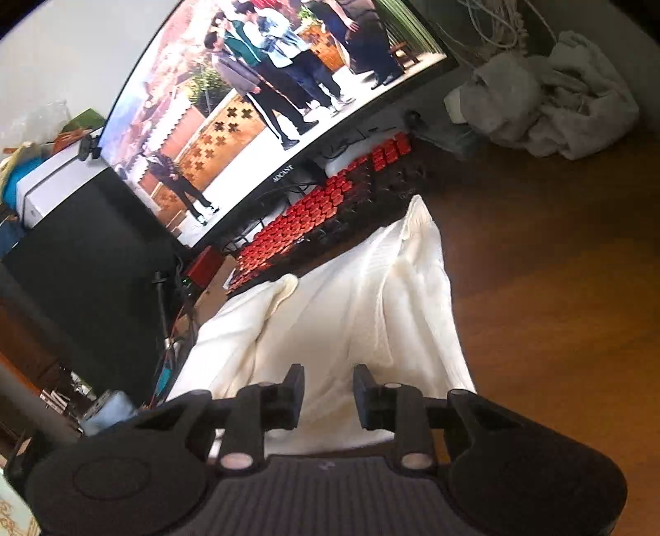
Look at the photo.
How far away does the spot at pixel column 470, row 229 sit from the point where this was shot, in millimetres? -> Roughly 199 millimetres from the viewpoint.
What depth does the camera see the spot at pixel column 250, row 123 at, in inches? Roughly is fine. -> I'd say 15 inches.
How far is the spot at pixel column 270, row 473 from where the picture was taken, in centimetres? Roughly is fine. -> 5 centimetres from the camera.
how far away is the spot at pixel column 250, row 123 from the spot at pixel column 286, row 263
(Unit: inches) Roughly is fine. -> That's roughly 8 inches.
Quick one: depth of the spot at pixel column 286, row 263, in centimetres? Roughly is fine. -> 39 centimetres, roughly.
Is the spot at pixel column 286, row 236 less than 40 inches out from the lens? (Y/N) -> Y.
